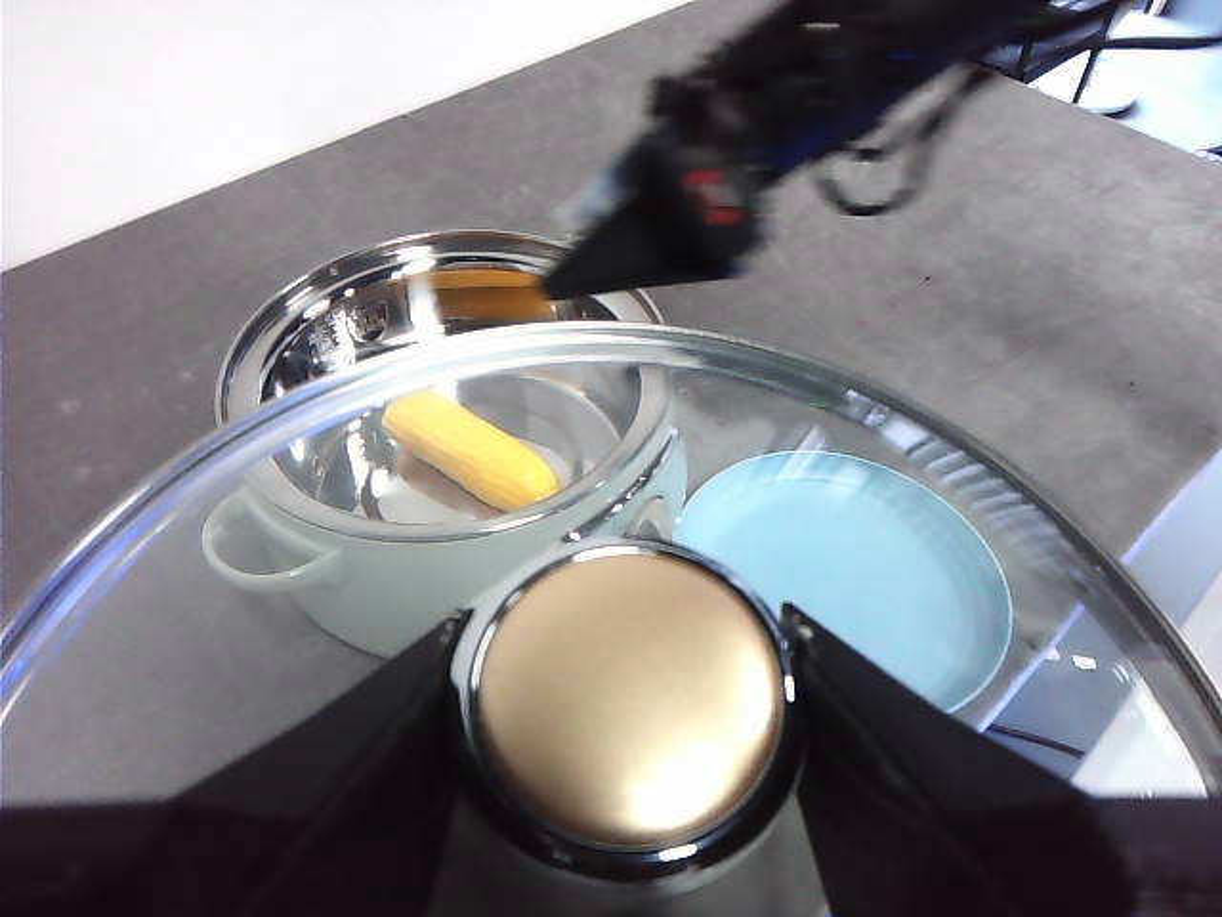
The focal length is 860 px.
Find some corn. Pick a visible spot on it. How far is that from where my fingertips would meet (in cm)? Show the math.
Where the fingertips would meet: pixel (624, 634), depth ≈ 13.3 cm
Corn: pixel (493, 467), depth ≈ 44.1 cm
Forward = object depth − fingertip depth = 44.1 − 13.3 = 30.8 cm
Right of the fingertips ≈ -6.7 cm
Down from the fingertips ≈ -2.3 cm
Total distance = √(forward² + right² + down²) = √(30.8² + (-6.7)² + (-2.3)²) = 31.6 cm
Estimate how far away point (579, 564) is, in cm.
11.2
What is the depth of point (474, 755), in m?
0.10
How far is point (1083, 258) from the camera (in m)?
0.75
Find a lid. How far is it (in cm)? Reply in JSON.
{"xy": [205, 619], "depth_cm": 48.9}
